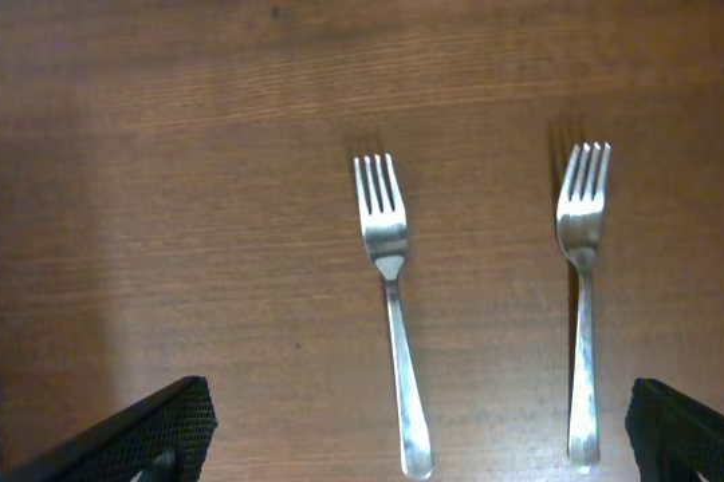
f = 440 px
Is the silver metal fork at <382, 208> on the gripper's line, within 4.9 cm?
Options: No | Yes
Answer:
Yes
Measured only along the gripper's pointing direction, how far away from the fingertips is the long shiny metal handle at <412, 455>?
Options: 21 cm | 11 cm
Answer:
11 cm
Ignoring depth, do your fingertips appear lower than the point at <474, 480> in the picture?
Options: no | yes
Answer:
no
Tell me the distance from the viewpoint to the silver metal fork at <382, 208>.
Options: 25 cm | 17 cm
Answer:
25 cm
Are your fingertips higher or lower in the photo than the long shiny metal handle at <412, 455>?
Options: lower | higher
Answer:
higher
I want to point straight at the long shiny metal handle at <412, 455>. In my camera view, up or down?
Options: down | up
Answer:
down
